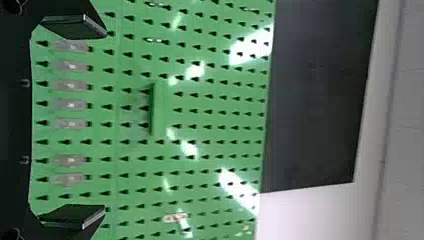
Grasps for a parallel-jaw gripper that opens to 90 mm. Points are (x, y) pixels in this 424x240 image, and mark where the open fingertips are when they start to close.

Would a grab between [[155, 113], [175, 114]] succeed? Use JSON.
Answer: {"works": false, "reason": "finger_hits_object"}

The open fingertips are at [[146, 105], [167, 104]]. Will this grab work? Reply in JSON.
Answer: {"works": true}

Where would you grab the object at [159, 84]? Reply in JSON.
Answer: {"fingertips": [[148, 110], [166, 110]]}

